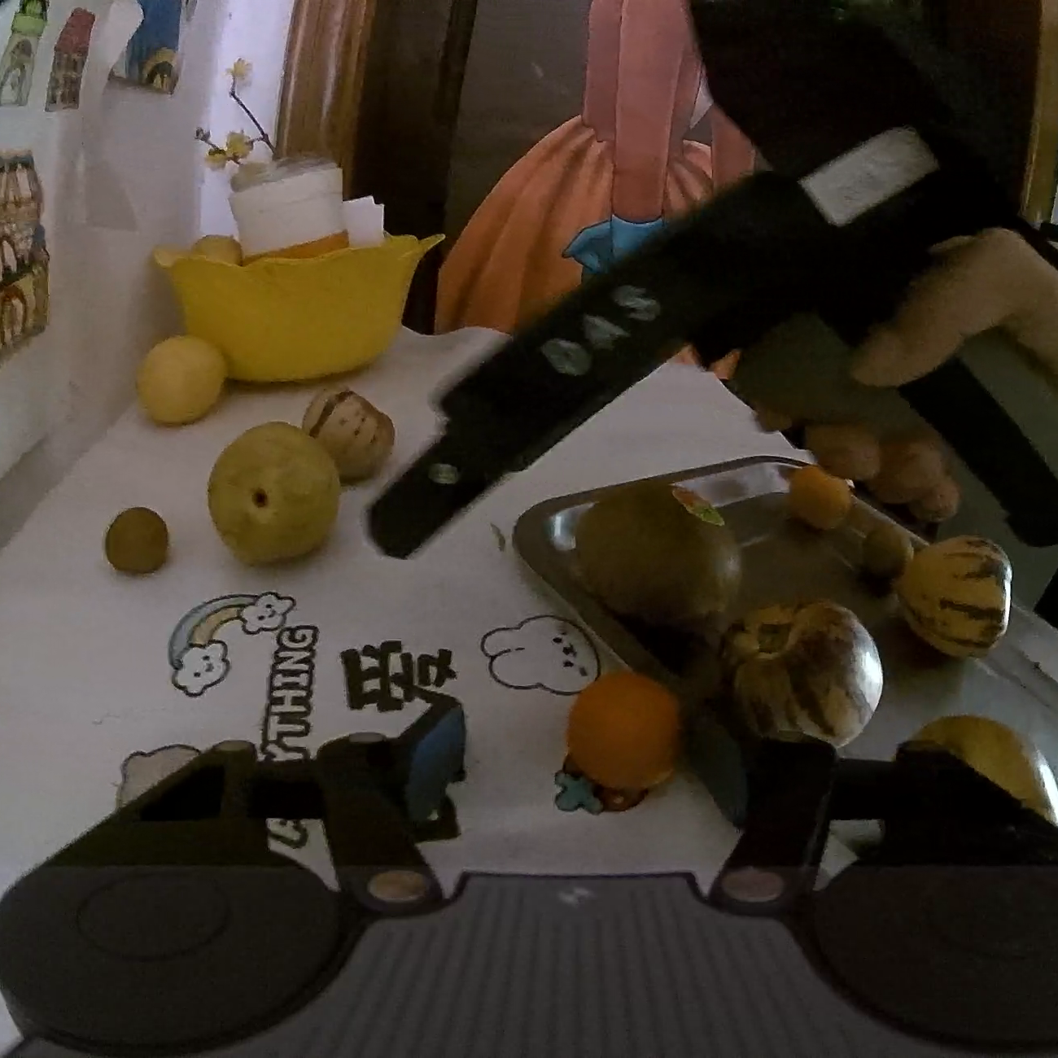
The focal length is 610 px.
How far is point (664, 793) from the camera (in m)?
0.164
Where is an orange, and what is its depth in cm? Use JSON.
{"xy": [622, 732], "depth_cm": 15.2}
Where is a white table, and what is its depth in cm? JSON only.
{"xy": [407, 618], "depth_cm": 21.0}
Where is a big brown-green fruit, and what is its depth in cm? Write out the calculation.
Pixel: (656, 561)
Edge pixels: (575, 529), (739, 581)
Span in pixels = √((739 - 575)² + (581 - 529)²) = 172 px
True span ≈ 6.1 cm
Distance from the camera = focal length × true span / span in pixels = 610 × 6.1 / 172 = 21.6 cm
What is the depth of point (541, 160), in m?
0.626
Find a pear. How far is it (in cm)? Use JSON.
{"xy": [273, 505], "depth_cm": 19.1}
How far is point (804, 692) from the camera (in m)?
0.154
